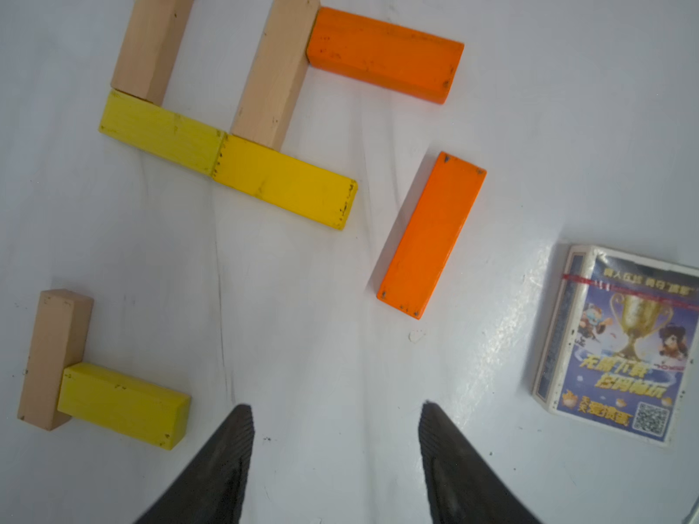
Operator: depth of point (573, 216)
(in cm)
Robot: Roughly 17.8 cm.
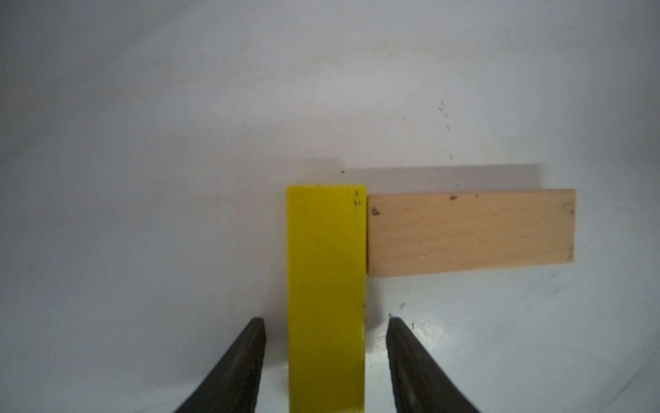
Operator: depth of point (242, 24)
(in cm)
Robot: Roughly 8.8 cm.
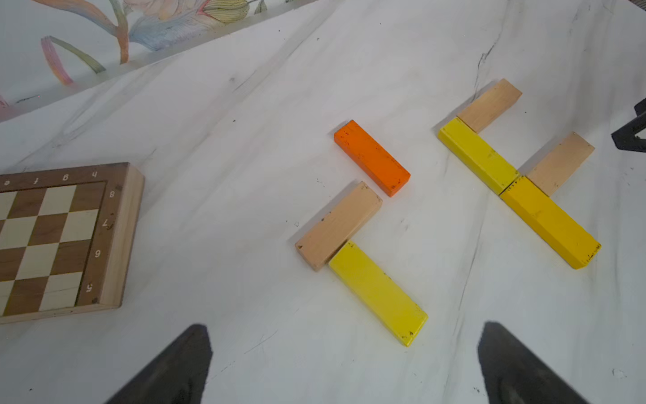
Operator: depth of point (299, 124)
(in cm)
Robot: Roughly 34.8 cm.
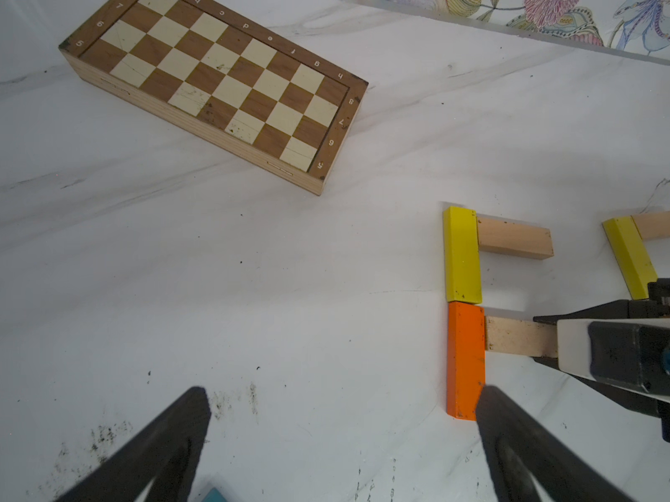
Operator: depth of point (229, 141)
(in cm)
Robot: Roughly 25.0 cm.
